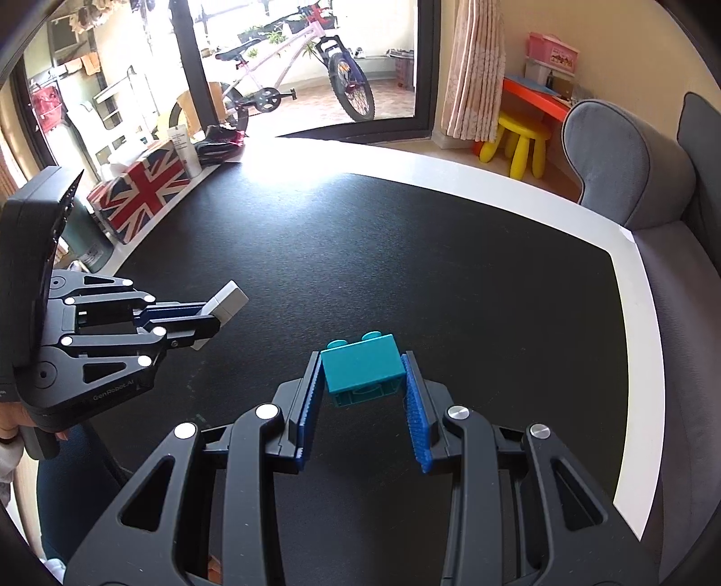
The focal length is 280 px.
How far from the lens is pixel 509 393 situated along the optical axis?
0.184 meters

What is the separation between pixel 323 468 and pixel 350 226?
0.236 m

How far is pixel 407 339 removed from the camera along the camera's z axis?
218 millimetres

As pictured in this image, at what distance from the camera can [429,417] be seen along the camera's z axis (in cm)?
7.8

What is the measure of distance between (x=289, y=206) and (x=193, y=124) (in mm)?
1328

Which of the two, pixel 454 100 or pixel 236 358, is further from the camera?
pixel 454 100

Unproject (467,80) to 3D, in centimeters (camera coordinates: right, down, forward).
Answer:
(45.1, -88.8, 84.1)

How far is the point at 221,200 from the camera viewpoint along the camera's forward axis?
1.154ft

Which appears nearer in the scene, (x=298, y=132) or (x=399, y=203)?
(x=399, y=203)

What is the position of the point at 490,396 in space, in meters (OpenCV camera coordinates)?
(0.099, 0.080, 0.185)

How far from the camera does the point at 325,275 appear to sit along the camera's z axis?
0.260 metres

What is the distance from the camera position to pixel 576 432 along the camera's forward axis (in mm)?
154

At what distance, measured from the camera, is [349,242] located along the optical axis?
0.928 ft

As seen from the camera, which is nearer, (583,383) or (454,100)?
(583,383)

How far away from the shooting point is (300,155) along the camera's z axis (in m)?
0.408

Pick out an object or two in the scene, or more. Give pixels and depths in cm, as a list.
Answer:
- teal toy brick (363, 368): 10.7 cm
- bicycle (268, 99): 117.6 cm
- Union Jack box (144, 185): 31.7 cm

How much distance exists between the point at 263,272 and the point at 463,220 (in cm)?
22.6

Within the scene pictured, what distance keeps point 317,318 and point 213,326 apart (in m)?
0.092
